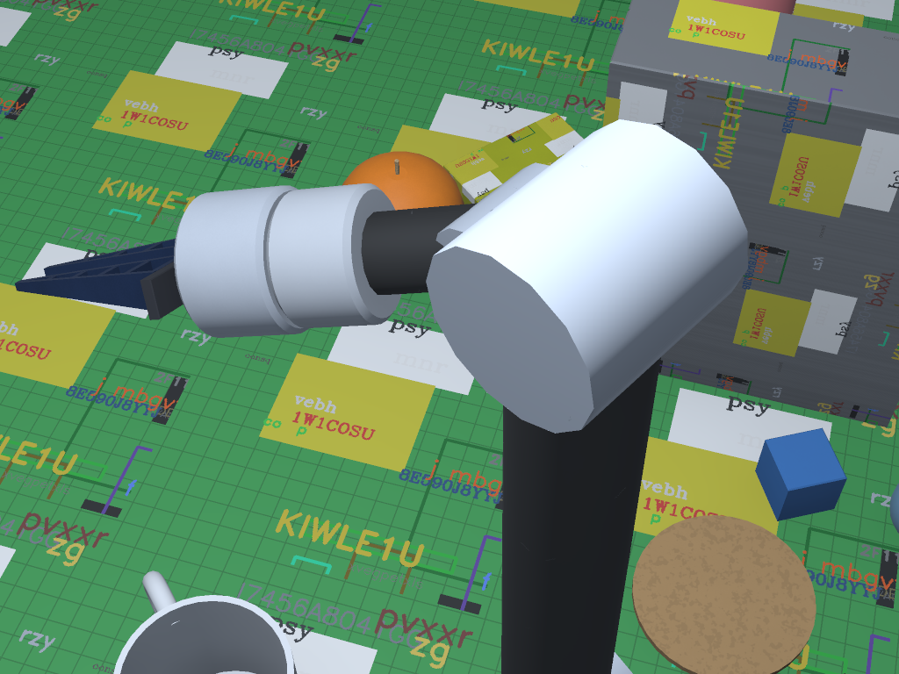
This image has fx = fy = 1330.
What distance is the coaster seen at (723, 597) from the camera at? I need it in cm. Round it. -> 68 cm
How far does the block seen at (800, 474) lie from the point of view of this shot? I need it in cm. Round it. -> 69 cm
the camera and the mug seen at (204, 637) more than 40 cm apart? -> Yep
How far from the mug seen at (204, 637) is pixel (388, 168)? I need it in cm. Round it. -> 30 cm
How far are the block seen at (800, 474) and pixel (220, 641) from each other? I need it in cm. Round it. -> 31 cm
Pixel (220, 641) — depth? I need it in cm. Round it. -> 64 cm
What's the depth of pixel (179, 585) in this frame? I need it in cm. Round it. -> 70 cm
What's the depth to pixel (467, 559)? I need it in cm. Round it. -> 70 cm
